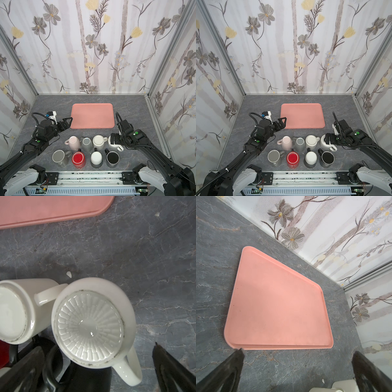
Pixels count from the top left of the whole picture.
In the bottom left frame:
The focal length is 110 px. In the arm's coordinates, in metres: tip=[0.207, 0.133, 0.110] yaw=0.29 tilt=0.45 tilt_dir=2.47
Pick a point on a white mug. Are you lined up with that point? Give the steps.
White mug: at (92, 324)
Going straight down, the gripper lands at: (98, 348)
Gap right in the picture ≈ -0.005 m
Gap up in the picture ≈ 0.020 m
Picture right, in the arm's axes = (cos(yaw), sin(yaw)) = (cos(0.29), sin(0.29)) = (0.958, 0.286)
Picture up, in the arm's axes = (-sin(yaw), cos(yaw)) = (-0.286, 0.958)
Move = gap right · picture right + gap up · picture up = -0.005 · (0.958, 0.286) + 0.020 · (-0.286, 0.958) = (-0.011, 0.018) m
New position = tip + move = (0.207, 0.133) + (-0.011, 0.018) = (0.196, 0.151) m
Distance to move = √((-0.011)² + 0.018²) = 0.021 m
Lined up (within 0.02 m)? 0.021 ≥ 0.02, so no
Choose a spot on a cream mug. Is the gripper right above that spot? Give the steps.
Cream mug: at (6, 311)
Going straight down, the gripper lands at: (98, 348)
Gap right in the picture ≈ -0.124 m
Gap up in the picture ≈ 0.020 m
Picture right, in the arm's axes = (cos(yaw), sin(yaw)) = (cos(0.29), sin(0.29)) = (0.958, 0.286)
Picture up, in the arm's axes = (-sin(yaw), cos(yaw)) = (-0.286, 0.958)
Move = gap right · picture right + gap up · picture up = -0.124 · (0.958, 0.286) + 0.020 · (-0.286, 0.958) = (-0.125, -0.016) m
New position = tip + move = (0.207, 0.133) + (-0.125, -0.016) = (0.082, 0.117) m
Distance to move = √((-0.125)² + (-0.016)²) = 0.126 m
Lined up (within 0.02 m)? 0.126 ≥ 0.02, so no
